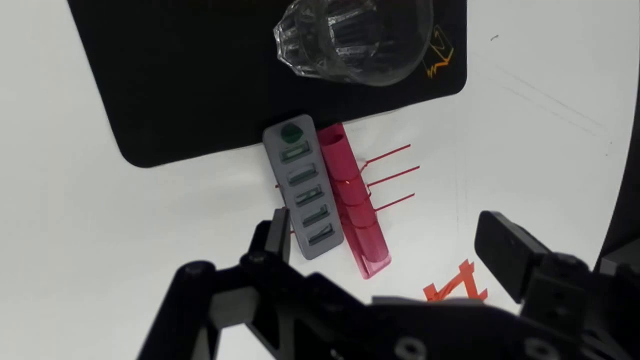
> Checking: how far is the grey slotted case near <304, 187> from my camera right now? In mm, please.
337 millimeters
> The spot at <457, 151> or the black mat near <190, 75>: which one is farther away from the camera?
The spot at <457, 151>
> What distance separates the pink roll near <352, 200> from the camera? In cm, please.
35.0 centimeters
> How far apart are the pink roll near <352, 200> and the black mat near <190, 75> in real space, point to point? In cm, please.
18.9 centimeters
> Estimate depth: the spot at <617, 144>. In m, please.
0.592 meters
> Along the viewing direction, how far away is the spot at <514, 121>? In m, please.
0.463 meters
